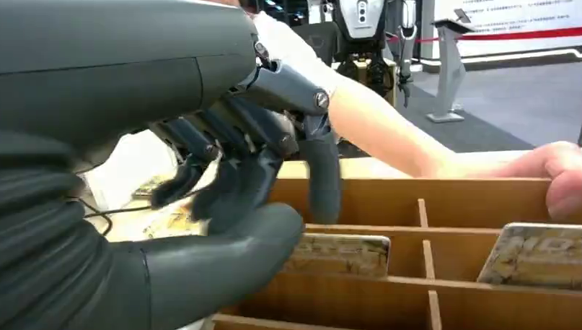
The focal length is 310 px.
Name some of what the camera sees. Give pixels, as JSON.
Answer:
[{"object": "card", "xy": [340, 254]}]

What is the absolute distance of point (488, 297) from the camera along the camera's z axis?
119 millimetres

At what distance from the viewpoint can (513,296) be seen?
4.57 inches

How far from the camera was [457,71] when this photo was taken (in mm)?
2380

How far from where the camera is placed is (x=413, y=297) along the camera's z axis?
0.128 metres

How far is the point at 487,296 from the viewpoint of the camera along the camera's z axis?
119mm

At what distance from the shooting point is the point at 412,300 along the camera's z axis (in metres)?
0.129

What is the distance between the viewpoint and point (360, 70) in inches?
66.01

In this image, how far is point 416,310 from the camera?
0.130m
